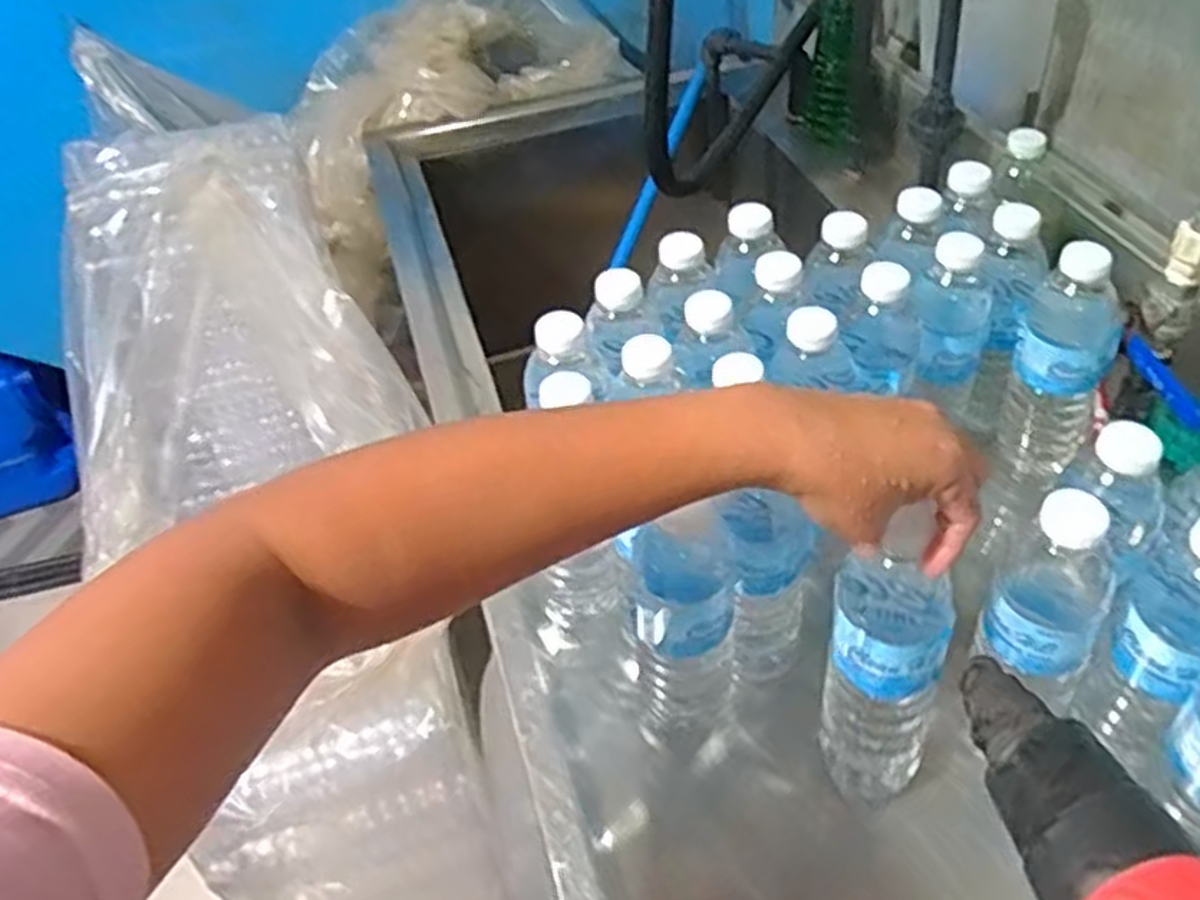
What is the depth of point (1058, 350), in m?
0.664
